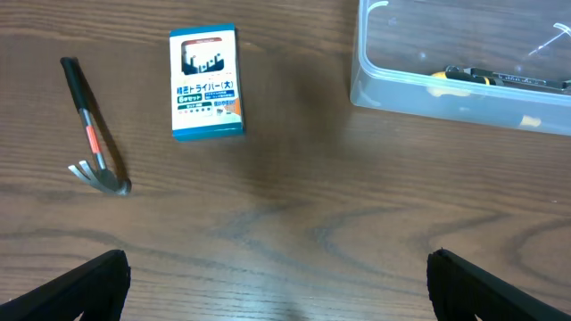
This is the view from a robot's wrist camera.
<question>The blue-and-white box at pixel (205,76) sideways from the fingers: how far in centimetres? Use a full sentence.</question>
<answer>The left/right displacement of the blue-and-white box relative to the tool tip is 9.2 cm to the left.</answer>
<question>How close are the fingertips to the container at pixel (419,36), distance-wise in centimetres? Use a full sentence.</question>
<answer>Measured from the fingertips, the container at pixel (419,36) is 37.0 cm away.</answer>
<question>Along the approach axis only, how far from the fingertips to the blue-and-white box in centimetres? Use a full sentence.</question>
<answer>The approach depth from the fingertips to the blue-and-white box is about 26.3 cm.</answer>
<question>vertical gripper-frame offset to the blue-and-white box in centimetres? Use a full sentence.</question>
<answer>The tool-frame vertical offset from the gripper line to the blue-and-white box comes out to 1.4 cm up.</answer>
